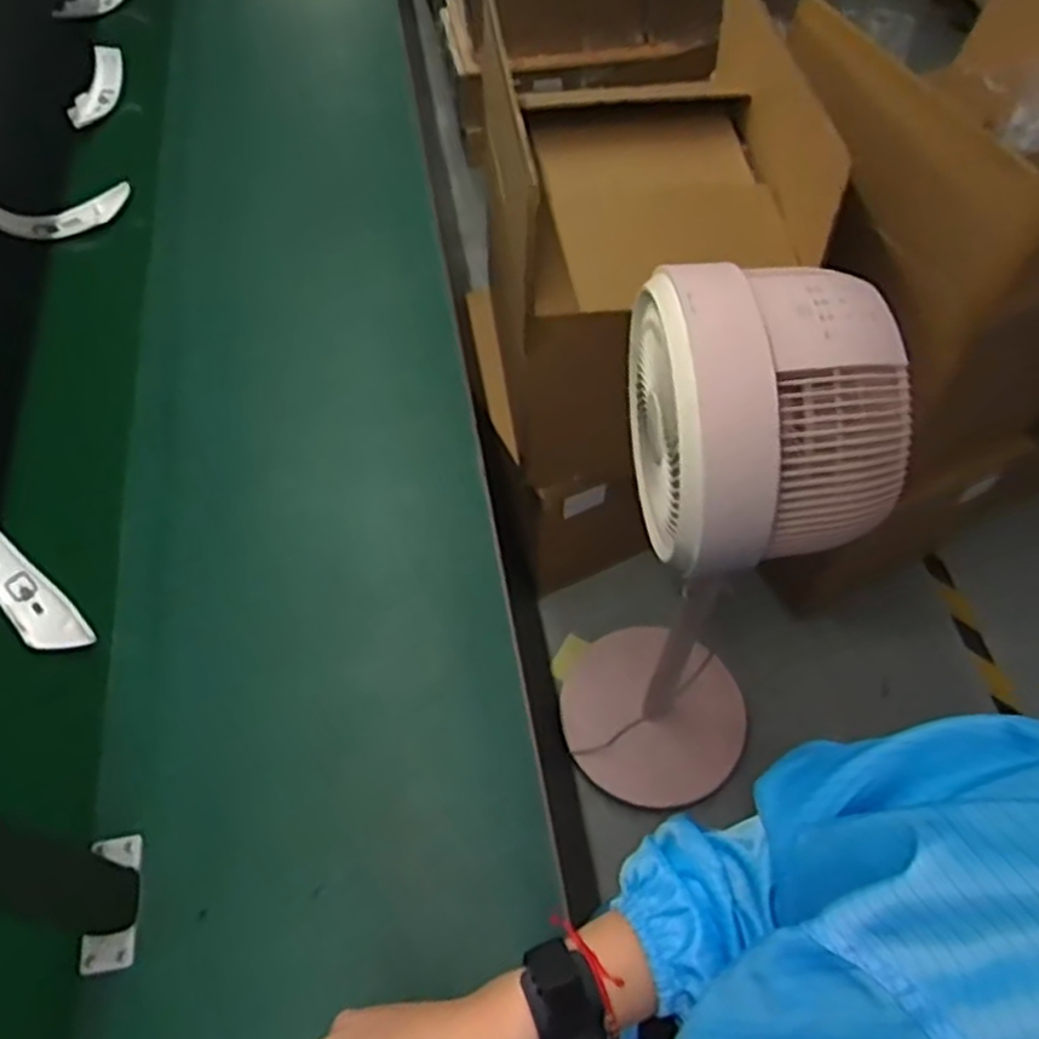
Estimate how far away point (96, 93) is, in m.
1.315
